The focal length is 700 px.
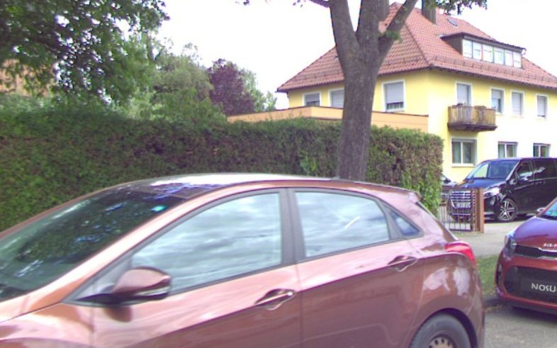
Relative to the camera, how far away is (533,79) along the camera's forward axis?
1602 inches

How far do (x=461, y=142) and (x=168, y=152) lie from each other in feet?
94.2

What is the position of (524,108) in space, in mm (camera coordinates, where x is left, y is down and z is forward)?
(-14507, -3720, 40732)

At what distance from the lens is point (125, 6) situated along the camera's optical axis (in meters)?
10.8

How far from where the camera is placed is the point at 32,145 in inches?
358

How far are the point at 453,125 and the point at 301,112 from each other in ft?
80.6

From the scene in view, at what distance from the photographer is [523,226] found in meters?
7.29

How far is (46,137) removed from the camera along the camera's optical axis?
9.24 m

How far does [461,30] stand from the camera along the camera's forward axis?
1676 inches

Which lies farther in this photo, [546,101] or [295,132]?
[546,101]

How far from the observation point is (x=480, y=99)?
123ft

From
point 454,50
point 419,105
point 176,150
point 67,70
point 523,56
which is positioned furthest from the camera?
point 523,56

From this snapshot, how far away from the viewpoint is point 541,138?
4185cm

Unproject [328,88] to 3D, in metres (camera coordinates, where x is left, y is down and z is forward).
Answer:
(-2.87, -4.72, 39.93)

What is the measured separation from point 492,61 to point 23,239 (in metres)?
39.0

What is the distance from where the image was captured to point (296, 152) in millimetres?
11667

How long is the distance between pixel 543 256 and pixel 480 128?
30681mm

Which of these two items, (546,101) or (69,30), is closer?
(69,30)

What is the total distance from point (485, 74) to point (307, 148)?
90.3 ft

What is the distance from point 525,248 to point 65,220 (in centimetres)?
472

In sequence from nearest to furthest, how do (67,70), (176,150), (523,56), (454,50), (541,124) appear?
1. (176,150)
2. (67,70)
3. (454,50)
4. (541,124)
5. (523,56)

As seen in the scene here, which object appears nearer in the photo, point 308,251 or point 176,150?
point 308,251

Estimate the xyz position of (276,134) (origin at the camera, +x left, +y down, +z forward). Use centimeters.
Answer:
(1, -62, 1147)
